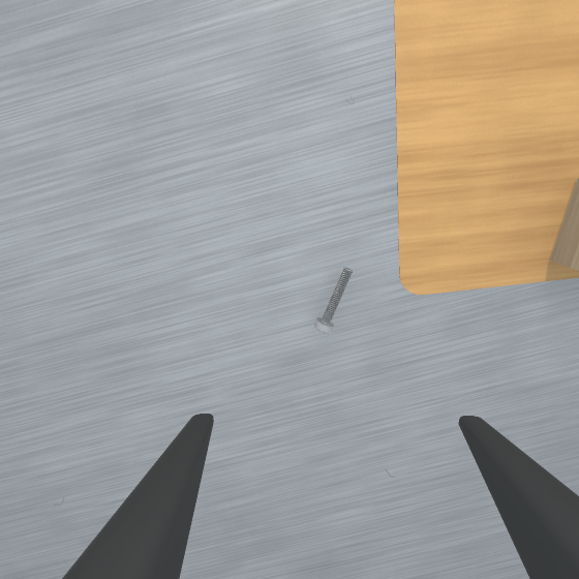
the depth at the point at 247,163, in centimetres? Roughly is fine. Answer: Roughly 19 cm.
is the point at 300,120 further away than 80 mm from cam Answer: Yes.
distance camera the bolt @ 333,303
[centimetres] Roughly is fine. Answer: Roughly 20 cm.
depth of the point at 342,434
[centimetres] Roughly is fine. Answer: Roughly 23 cm.
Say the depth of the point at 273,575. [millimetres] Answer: Roughly 265 mm.
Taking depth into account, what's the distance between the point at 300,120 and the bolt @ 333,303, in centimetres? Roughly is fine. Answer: Roughly 9 cm.
